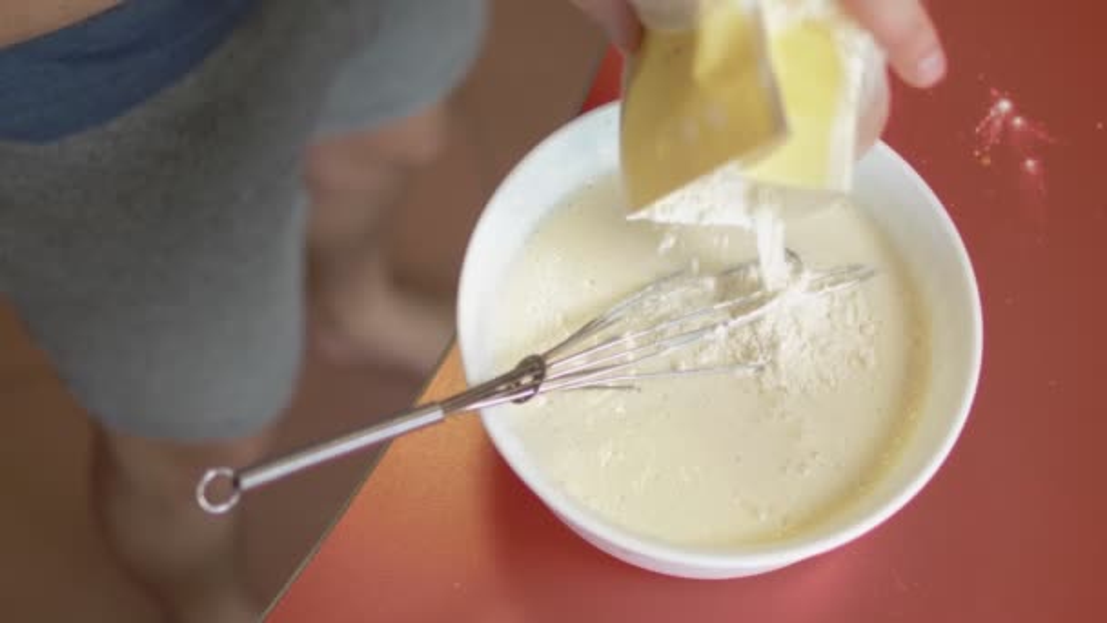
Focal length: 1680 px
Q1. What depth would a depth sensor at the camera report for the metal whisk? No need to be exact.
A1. 0.68 m.

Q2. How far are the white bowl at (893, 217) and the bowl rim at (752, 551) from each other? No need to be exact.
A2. 0.18 m.

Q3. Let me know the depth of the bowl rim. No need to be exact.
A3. 0.64 m.

